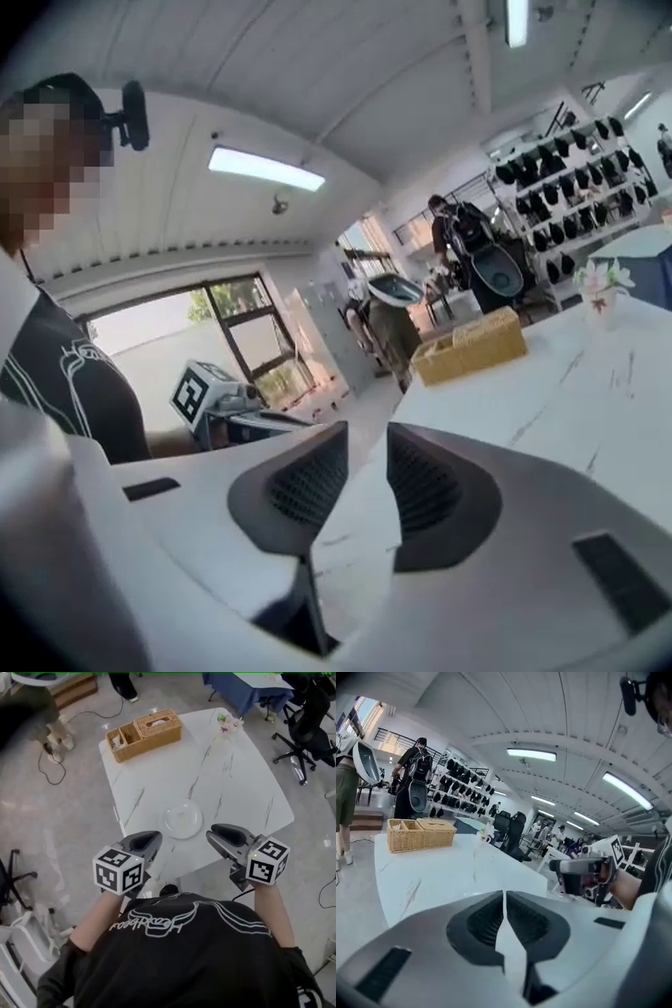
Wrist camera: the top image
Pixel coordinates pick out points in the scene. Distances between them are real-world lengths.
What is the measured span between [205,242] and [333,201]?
2.016m

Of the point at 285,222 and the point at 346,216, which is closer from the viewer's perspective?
the point at 285,222

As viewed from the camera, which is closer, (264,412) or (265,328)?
(264,412)

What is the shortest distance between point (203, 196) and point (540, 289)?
13.851ft

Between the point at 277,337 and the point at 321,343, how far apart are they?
0.873 meters

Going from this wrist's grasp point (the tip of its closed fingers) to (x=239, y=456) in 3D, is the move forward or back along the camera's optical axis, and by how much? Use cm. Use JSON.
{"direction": "back", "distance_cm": 3.9}

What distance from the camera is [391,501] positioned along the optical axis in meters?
0.254

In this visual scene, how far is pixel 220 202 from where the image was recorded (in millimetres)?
1931

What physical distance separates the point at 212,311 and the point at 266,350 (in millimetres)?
1026

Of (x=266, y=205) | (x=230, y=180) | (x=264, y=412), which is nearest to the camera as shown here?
(x=264, y=412)

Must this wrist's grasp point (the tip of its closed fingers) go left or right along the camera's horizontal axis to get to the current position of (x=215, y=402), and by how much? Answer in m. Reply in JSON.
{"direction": "left", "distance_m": 0.157}

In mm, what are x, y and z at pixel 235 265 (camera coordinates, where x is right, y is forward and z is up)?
(-1573, 2884, 1061)

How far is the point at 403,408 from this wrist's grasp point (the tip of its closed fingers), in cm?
45.6

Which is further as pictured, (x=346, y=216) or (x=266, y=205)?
(x=346, y=216)

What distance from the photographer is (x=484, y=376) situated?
0.405m

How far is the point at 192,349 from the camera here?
2504 millimetres

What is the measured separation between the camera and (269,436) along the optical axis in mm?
207

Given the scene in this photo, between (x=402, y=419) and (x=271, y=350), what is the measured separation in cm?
301.9

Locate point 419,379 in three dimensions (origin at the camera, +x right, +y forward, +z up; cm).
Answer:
(27.2, 61.1, -14.8)

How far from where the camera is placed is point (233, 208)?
83.49 inches

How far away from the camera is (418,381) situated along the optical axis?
0.607 meters

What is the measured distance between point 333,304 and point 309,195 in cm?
172.6

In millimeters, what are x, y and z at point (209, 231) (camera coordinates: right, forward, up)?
(-1705, 2273, 1336)

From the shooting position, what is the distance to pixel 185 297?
2599 mm

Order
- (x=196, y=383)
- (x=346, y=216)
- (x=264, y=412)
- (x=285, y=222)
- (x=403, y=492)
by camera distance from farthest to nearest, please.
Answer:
(x=346, y=216) > (x=285, y=222) > (x=264, y=412) > (x=196, y=383) > (x=403, y=492)

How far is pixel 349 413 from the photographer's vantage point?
2.644 metres

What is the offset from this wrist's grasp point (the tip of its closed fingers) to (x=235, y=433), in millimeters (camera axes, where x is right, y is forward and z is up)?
(-127, 101, -61)
